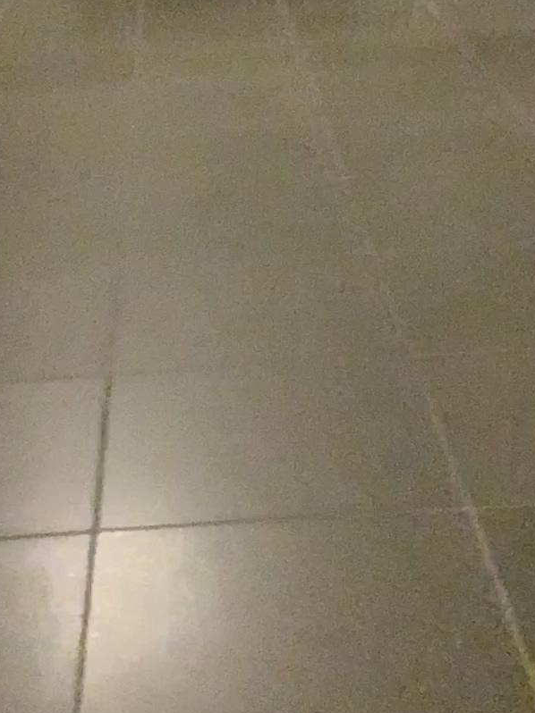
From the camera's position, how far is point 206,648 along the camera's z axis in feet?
7.42

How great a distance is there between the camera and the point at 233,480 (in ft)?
8.96

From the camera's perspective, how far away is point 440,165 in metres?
4.48

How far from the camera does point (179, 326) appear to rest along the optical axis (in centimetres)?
342

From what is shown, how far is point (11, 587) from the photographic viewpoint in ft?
7.98

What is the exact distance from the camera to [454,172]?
14.5ft

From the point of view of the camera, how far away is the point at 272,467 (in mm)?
2775

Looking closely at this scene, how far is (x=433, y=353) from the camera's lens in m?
3.23

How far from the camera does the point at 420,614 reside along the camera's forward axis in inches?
91.6
